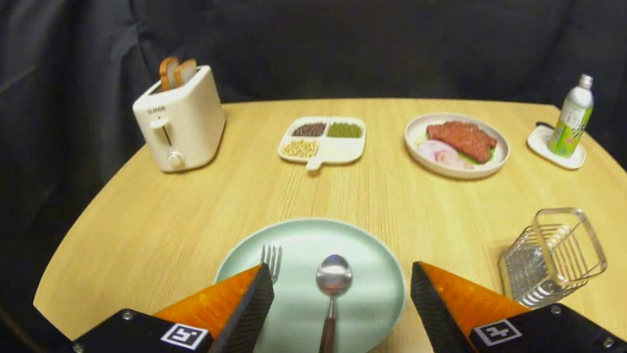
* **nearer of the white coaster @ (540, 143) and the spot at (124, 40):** the white coaster @ (540, 143)
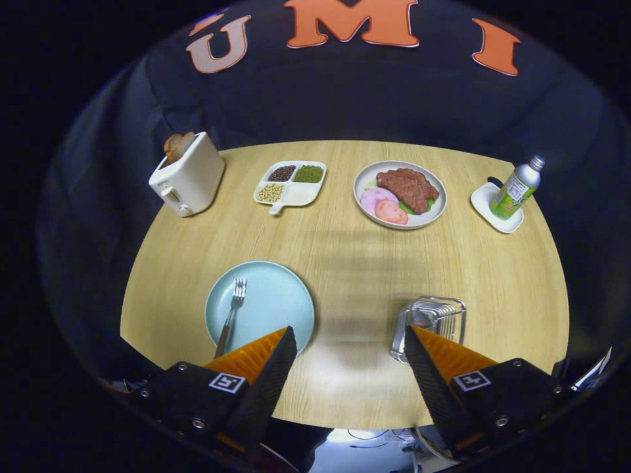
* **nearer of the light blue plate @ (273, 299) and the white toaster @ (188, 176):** the light blue plate
